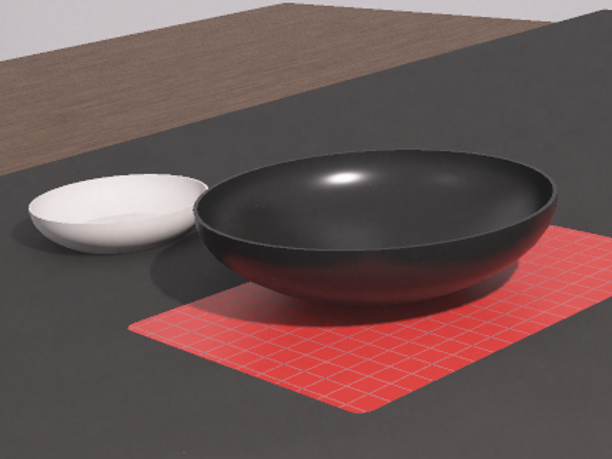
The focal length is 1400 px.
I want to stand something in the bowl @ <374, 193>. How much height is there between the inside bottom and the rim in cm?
5.9 centimeters
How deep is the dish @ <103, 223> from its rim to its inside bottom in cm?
2.6 centimeters
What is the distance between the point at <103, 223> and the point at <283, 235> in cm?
12.6 centimeters
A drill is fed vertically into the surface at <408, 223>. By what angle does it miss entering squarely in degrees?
29°
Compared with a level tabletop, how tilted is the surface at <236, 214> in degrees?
55°
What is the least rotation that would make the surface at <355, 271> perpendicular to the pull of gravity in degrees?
71°
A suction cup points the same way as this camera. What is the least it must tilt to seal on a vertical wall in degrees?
17°
